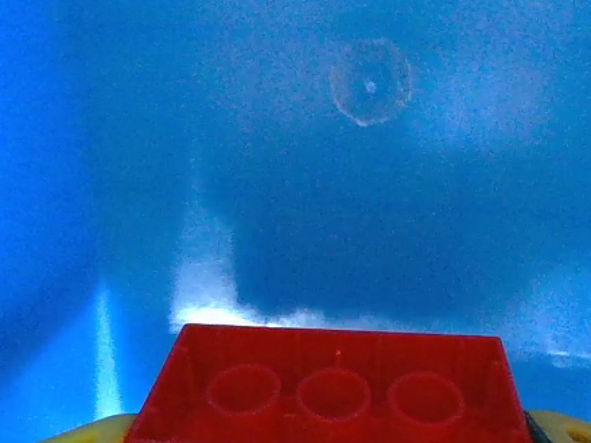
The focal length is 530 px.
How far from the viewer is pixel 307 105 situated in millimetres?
109

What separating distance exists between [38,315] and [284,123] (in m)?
0.06

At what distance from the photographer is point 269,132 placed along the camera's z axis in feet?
0.37

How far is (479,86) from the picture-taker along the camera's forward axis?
0.335ft

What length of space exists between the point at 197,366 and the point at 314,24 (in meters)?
0.07

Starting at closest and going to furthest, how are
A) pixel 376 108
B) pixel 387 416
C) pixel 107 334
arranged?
pixel 387 416 < pixel 376 108 < pixel 107 334

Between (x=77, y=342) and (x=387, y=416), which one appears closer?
(x=387, y=416)

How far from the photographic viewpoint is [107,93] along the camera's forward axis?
112 mm

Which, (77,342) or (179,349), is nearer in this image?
(179,349)

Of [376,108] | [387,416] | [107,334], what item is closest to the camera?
[387,416]

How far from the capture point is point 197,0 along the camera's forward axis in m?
0.10

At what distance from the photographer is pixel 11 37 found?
97 mm

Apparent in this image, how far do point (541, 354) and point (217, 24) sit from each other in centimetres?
10.1

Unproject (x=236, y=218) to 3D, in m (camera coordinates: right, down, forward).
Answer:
(-0.013, -0.001, 0.119)

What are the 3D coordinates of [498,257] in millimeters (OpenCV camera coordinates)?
(44, 8, 113)

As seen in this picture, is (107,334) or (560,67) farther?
(107,334)

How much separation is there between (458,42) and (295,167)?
0.04 meters

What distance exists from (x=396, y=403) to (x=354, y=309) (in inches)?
1.52

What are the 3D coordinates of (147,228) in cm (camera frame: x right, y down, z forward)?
(-3.3, 0.2, 12.2)

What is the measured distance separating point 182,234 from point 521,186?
0.244ft

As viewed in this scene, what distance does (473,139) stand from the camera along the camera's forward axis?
0.10 m

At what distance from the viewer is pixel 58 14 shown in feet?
0.35

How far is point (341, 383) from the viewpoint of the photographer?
8.9cm
